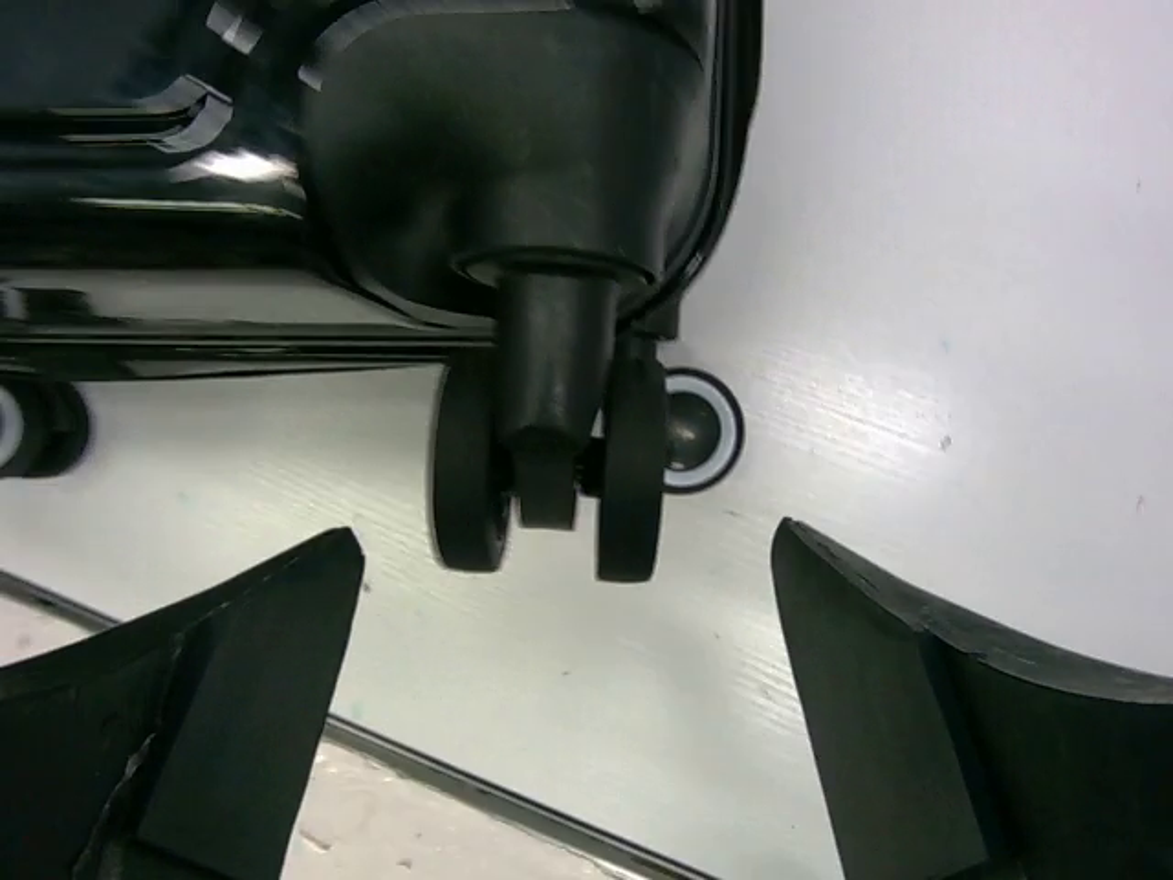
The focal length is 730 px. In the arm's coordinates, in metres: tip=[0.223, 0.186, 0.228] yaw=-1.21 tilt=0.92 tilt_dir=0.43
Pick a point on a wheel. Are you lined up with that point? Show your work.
Wheel: at (470, 499)
Spot straight below the gripper: (565, 538)
Error right in the image ≈ -0.016 m
Error up in the image ≈ 0.008 m
Image right, in the arm's axes = (cos(yaw), sin(yaw)) = (cos(-1.21), sin(-1.21)) = (0.353, -0.936)
Image up, in the arm's axes = (-sin(yaw), cos(yaw)) = (0.936, 0.353)
Move = error right · image right + error up · image up = -0.016 · (0.353, -0.936) + 0.008 · (0.936, 0.353) = (0.002, 0.018) m
Goal = tip + move = (0.223, 0.186) + (0.002, 0.018) = (0.225, 0.204) m
Distance to move = √(0.002² + 0.018²) = 0.018 m
Lined up (within 0.02 m)? 0.018 < 0.02, so yes
